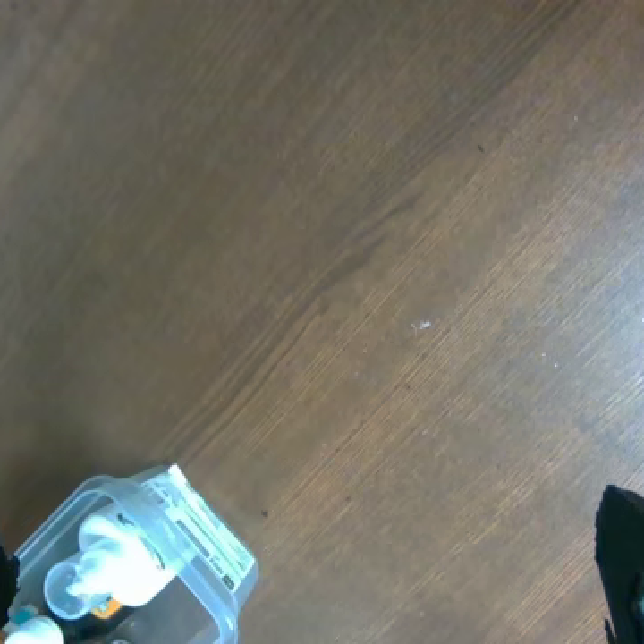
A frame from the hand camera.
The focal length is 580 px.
Robot, how far are your fingertips from the container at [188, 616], in centimetres? Roughly is fine.
Answer:
40 cm
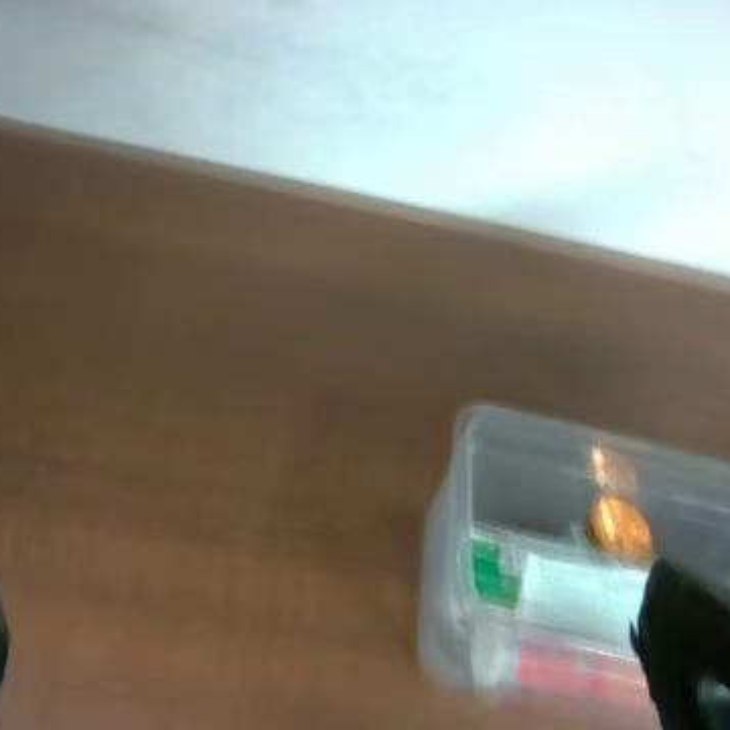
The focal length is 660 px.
Robot, how far are your fingertips from the container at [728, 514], in centimetres? Roughly is fine.
Answer:
38 cm
